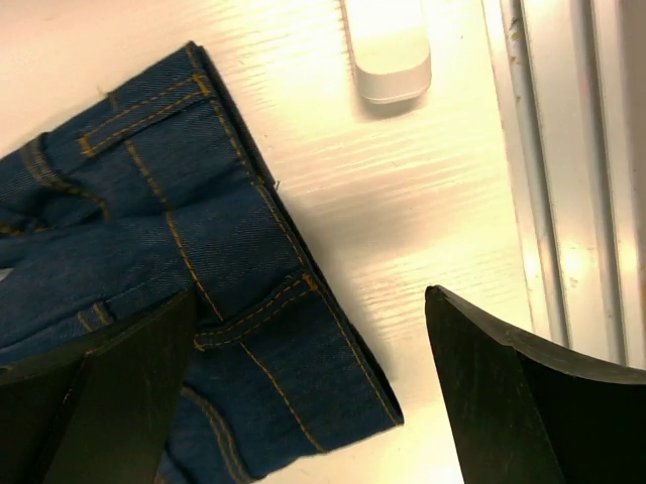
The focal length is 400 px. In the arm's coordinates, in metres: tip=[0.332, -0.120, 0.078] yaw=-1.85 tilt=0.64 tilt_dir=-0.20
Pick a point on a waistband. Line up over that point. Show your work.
Waistband: at (227, 129)
Going straight down, the gripper lands at: (315, 280)
Gap right in the picture ~ -0.034 m
Gap up in the picture ~ 0.062 m
Picture right, in the arm's axes = (cos(yaw), sin(yaw)) = (cos(-1.85), sin(-1.85)) = (-0.276, -0.961)
Picture up, in the arm's axes = (-sin(yaw), cos(yaw)) = (0.961, -0.276)
Move = gap right * picture right + gap up * picture up = -0.034 * (-0.276, -0.961) + 0.062 * (0.961, -0.276) = (0.069, 0.016) m
Target = tip + move = (0.332, -0.120) + (0.069, 0.016) = (0.401, -0.104) m
Length of the move = sqrt(0.069**2 + 0.016**2) = 0.071 m
Lined up before the move (within 0.02 m)? 0.071 >= 0.02, so no
